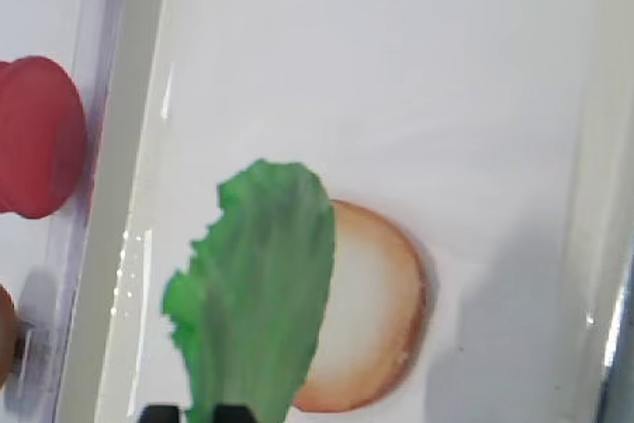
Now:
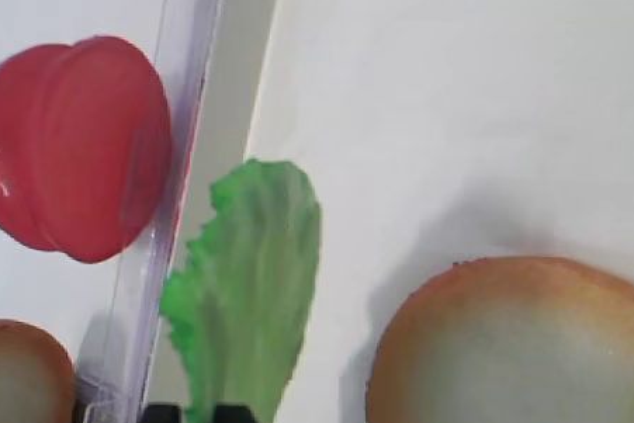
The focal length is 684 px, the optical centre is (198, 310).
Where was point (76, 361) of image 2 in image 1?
[17, 307]
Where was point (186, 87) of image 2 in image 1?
[95, 95]
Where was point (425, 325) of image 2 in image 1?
hidden
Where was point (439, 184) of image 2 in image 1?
[268, 158]
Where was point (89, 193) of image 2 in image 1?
[27, 166]
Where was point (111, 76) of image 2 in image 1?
[42, 85]
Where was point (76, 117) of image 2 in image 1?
[18, 112]
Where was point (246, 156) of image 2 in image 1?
[141, 145]
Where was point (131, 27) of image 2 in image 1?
[53, 52]
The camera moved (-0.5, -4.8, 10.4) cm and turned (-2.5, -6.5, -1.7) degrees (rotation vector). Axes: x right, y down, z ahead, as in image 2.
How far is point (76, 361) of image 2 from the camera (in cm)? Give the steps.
Match in image 1: (17, 307)
Lens distortion: small
With the camera's turn undone = (17, 307) rotated by (2.5, 6.5, 1.7) degrees = (98, 273)
Parallax in y = 273 - 361 = -88 px
Pixels from centre = 273 - 310 = -37 px
Depth = (focal length × move down - pixels from centre × move ahead) / parallax = (684 × (-4.8) - (-37) × 10.4) / (-88) = (-3283.2 - (-384.8)) / (-88) = -2898.4 / (-88) = 32.9 cm
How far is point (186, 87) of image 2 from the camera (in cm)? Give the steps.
Match in image 1: (95, 95)
Lens distortion: small
With the camera's turn undone = (95, 95) rotated by (2.5, 6.5, 1.7) degrees = (179, 62)
Parallax in y = 62 - 87 = -25 px
Pixels from centre = 62 - 310 = -248 px
Depth = (focal length × move down - pixels from centre × move ahead) / parallax = (684 × (-4.8) - (-248) × 10.4) / (-25) = (-3283.2 - (-2579.2)) / (-25) = -704 / (-25) = 28.2 cm
